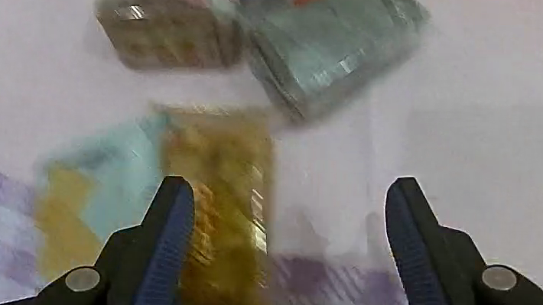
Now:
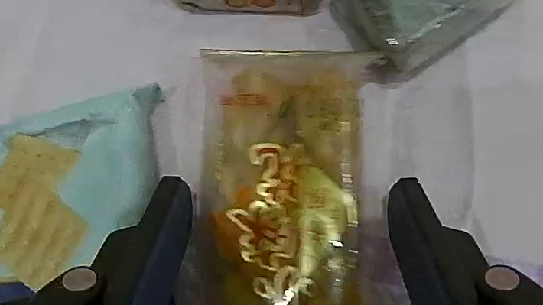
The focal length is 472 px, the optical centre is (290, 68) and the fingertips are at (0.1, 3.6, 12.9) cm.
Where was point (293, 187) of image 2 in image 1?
[216, 221]
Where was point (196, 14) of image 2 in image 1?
[139, 73]
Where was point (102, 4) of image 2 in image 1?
[62, 63]
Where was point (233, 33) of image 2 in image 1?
[169, 89]
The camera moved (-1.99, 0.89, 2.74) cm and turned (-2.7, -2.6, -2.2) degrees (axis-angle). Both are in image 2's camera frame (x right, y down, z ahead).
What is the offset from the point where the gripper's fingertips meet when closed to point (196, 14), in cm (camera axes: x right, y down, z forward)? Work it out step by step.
Match in image 1: (139, 73)
Lens distortion: too large to triangulate
Depth by eye ~ 15.3 cm
Right of the camera = (x - centre x) * depth / focal length = (196 - 290) * 15.3 / 472 = -3.0 cm
Down from the camera = (y - centre y) * depth / focal length = (14 - 68) * 15.3 / 472 = -1.8 cm
From the fingertips = (right, down, depth) - fingertips = (-3.0, -1.8, 15.3) - (0.1, 3.6, 12.9) = (-3.1, -5.4, 2.4) cm
Between the fingers? no
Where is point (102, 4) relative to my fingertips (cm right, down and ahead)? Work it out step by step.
Match in image 1: (62, 63)
Lens distortion: too large to triangulate
Depth by eye ~ 15.5 cm
Right of the camera ~ -6.6 cm
Down from the camera ~ -2.2 cm
From the fingertips = (right, down, depth) - fingertips = (-6.6, -2.2, 15.5) - (0.1, 3.6, 12.9) = (-6.7, -5.8, 2.6) cm
Between the fingers? no
